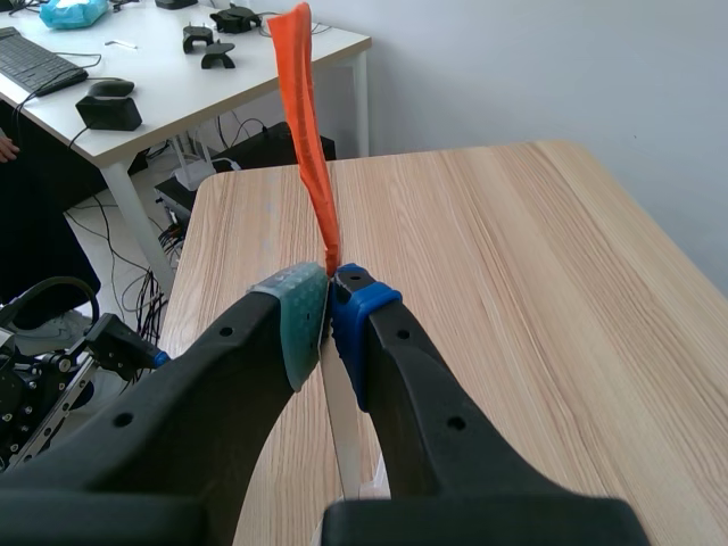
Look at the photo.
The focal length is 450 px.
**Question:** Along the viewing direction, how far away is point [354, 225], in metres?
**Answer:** Point [354, 225] sits about 0.586 metres away.

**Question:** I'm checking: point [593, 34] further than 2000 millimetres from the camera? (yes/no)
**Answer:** No

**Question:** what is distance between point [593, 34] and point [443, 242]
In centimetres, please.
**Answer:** It comes to 52.5 centimetres.

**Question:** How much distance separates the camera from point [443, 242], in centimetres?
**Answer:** Estimated at 55.4 centimetres.

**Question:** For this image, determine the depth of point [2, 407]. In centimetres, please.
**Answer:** Around 30.5 centimetres.

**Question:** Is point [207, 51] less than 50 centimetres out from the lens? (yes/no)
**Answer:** No

